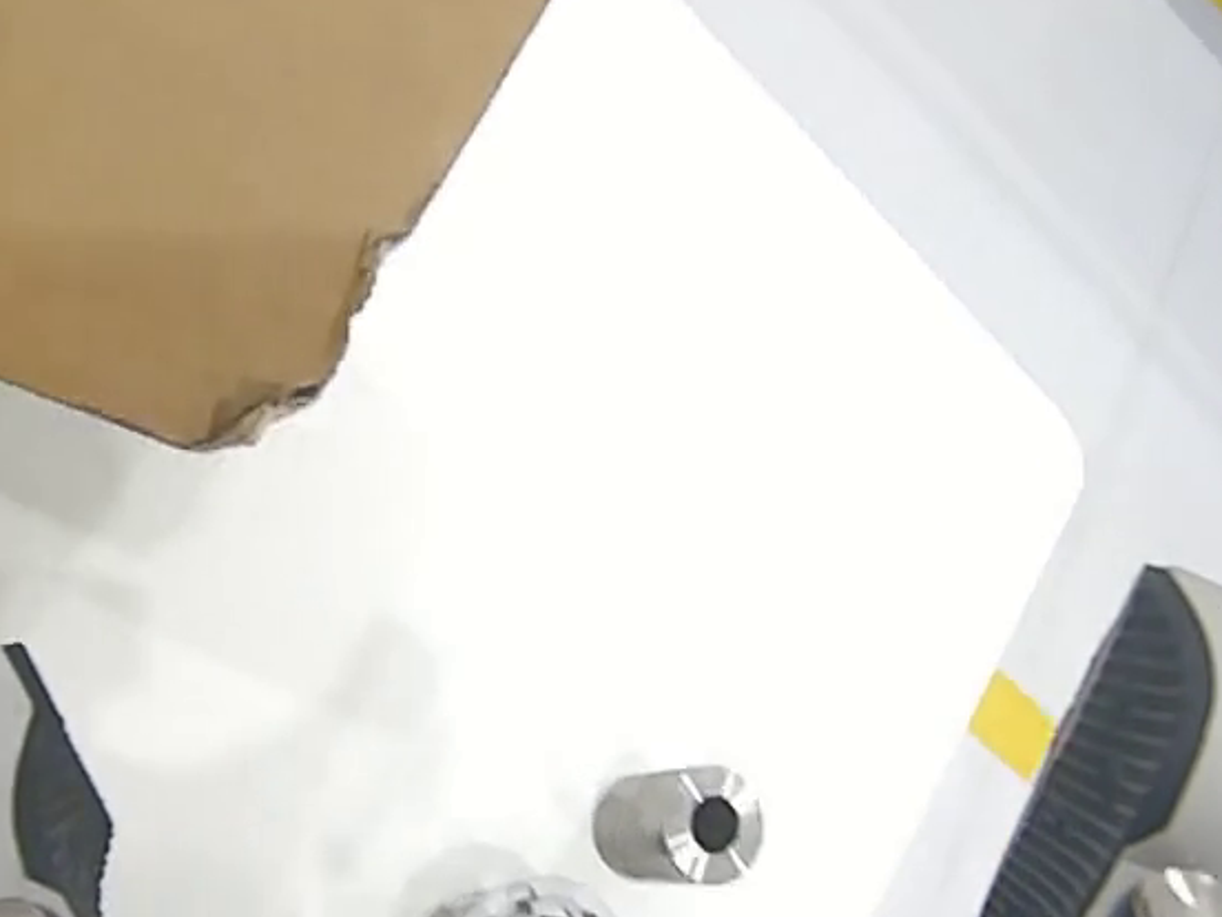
What's the distance from my viewpoint to the short cylinder located at (680, 820)? [inches]
=> 12.8 inches
I'd like to know the width of the short cylinder located at (680, 820). [inches]
=> 1.5 inches
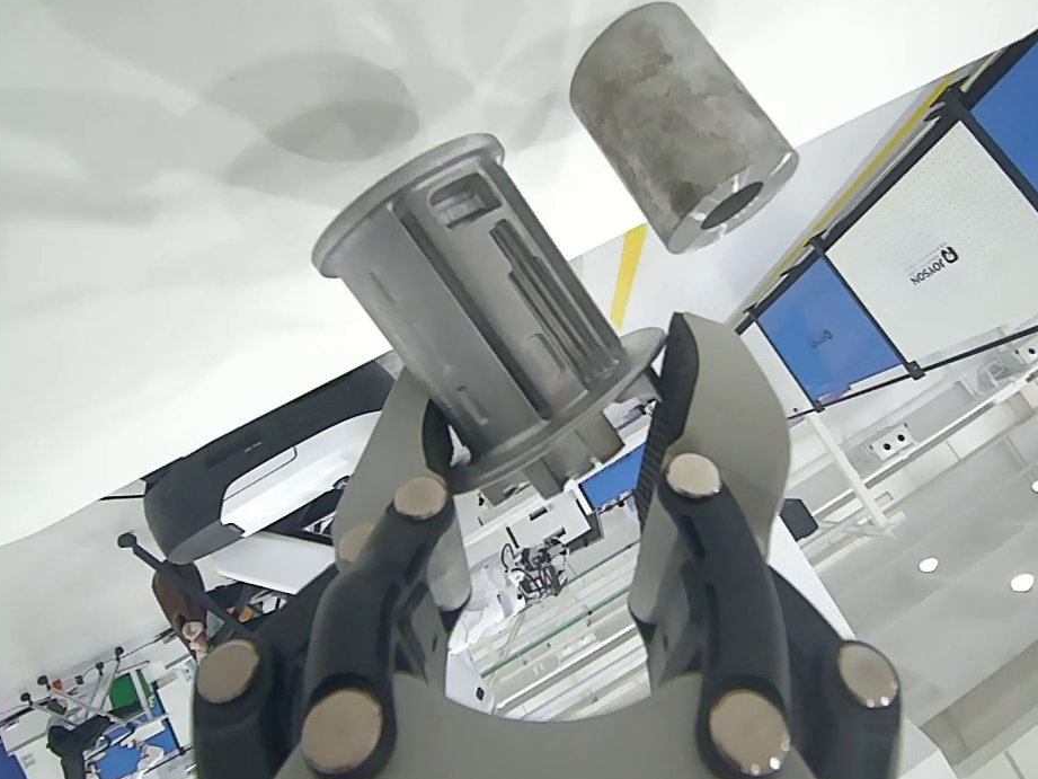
What's the distance from my viewpoint to the ribbed metal cylinder located at (468, 306)? [inches]
=> 3.7 inches
I'd like to know the width of the plain grey metal cylinder located at (680, 125). [inches]
=> 1.5 inches
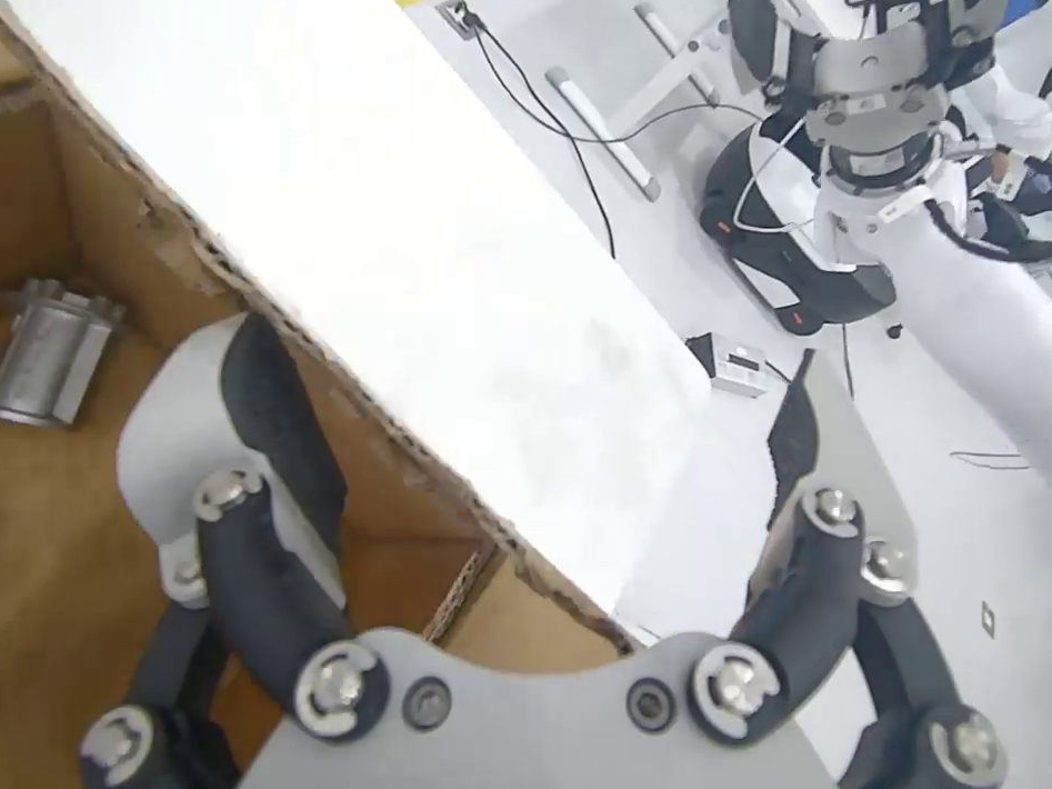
What's the distance from my viewpoint to the white table located at (317, 131)? [inches]
=> 15.6 inches
